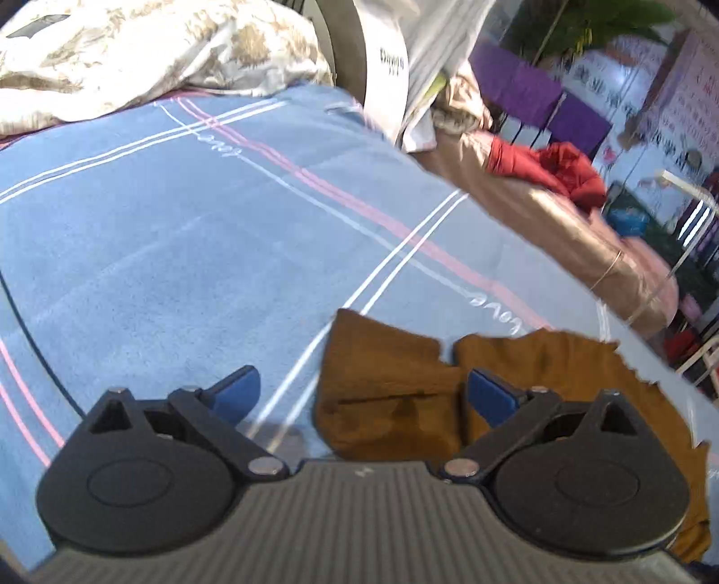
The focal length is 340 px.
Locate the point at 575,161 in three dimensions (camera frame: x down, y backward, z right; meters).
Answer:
(-0.475, -1.007, 0.818)

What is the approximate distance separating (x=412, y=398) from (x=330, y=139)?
1.185ft

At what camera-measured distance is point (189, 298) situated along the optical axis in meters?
0.186

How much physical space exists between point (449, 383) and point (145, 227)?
0.242 metres

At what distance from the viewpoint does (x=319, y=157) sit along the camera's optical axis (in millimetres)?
382

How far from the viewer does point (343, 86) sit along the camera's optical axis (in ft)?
2.119

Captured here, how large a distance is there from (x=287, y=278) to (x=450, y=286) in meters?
0.151

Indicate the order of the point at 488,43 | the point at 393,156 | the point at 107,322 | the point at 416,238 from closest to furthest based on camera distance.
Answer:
the point at 107,322 → the point at 416,238 → the point at 393,156 → the point at 488,43

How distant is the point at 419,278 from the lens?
290mm

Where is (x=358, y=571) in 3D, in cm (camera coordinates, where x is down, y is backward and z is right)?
(4.1, -3.5, 0.0)

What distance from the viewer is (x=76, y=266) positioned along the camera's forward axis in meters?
0.161

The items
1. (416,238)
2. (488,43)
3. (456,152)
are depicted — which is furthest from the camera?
(488,43)

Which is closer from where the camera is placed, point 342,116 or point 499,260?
point 499,260

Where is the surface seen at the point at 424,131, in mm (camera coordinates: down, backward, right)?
(-500, -978, 209)

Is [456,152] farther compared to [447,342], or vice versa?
[456,152]

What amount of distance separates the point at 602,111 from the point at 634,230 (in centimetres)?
221.2

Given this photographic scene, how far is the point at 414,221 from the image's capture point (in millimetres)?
358

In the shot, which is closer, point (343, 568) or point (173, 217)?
point (343, 568)

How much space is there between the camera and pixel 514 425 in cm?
7.3

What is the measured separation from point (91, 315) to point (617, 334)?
23.40 inches

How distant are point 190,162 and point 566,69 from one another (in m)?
3.627

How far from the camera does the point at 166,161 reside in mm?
274

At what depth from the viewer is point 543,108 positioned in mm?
1476
